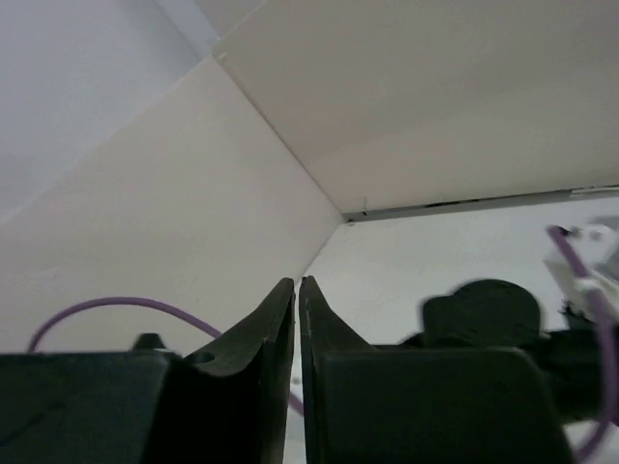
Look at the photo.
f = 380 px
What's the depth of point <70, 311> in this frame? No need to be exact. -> Estimated at 72cm.
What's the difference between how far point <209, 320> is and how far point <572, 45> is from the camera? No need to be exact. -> 35cm more distance.
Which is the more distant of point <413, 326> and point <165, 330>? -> That's point <165, 330>.
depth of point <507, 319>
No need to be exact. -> 21cm from the camera.
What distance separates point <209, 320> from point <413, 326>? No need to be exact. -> Somewhere around 48cm.
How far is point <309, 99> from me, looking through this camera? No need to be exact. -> 88cm, roughly.
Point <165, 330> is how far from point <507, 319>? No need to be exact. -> About 77cm, straight-line.
